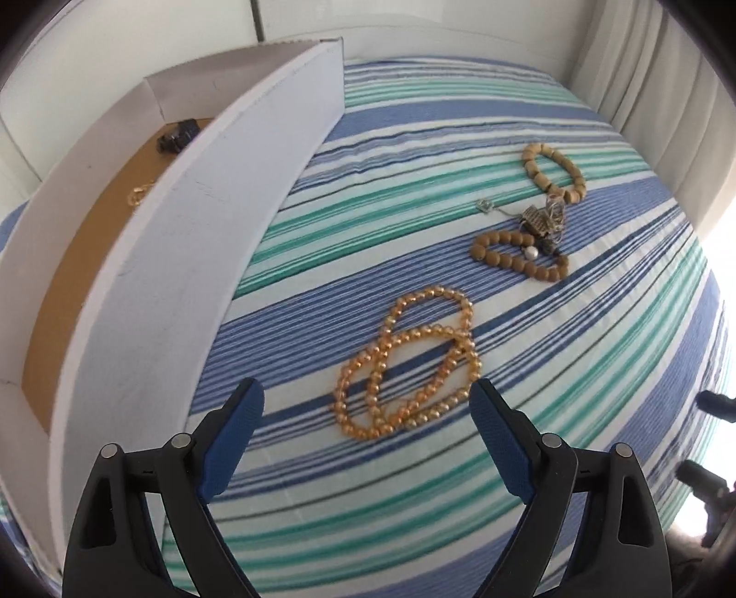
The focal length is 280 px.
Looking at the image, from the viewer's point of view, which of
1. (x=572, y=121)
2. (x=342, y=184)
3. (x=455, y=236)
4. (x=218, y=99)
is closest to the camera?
(x=455, y=236)

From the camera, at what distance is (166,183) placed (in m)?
0.100

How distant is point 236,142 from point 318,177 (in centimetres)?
10.4

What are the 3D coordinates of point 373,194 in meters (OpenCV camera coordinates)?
(0.006, -0.091, 0.221)

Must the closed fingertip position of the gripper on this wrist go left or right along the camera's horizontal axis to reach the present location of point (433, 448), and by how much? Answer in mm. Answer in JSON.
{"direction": "right", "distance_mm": 40}

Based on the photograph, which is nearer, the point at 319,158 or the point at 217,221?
the point at 217,221

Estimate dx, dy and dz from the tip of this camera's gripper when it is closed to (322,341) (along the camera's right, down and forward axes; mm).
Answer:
(-27, -12, 43)

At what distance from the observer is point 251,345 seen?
0.565 feet

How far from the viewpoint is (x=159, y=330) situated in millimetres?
118

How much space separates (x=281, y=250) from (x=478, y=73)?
49.5 centimetres

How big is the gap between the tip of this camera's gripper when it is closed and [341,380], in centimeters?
3.4

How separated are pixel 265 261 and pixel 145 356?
0.363 feet

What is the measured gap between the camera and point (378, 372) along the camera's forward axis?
161 mm

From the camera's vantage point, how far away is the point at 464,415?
15.5 cm

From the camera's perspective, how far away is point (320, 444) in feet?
0.491

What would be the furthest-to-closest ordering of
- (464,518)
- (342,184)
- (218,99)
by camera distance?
(218,99) > (342,184) > (464,518)

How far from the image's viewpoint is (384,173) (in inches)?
9.12

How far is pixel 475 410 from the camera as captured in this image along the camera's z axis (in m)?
0.106

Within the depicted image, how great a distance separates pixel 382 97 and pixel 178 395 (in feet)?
1.258

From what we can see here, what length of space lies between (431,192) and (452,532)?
25.4 centimetres

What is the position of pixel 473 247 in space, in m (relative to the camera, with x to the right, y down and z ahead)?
(0.079, -0.042, 0.194)

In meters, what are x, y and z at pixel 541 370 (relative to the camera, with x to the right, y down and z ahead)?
(0.120, 0.046, 0.165)

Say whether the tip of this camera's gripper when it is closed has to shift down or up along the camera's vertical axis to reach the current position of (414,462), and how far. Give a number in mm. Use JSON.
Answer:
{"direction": "down", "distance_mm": 57}

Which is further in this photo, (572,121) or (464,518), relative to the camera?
(572,121)

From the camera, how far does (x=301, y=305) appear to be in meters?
0.183

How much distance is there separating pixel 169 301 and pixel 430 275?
0.163 metres

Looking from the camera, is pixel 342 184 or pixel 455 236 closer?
pixel 455 236
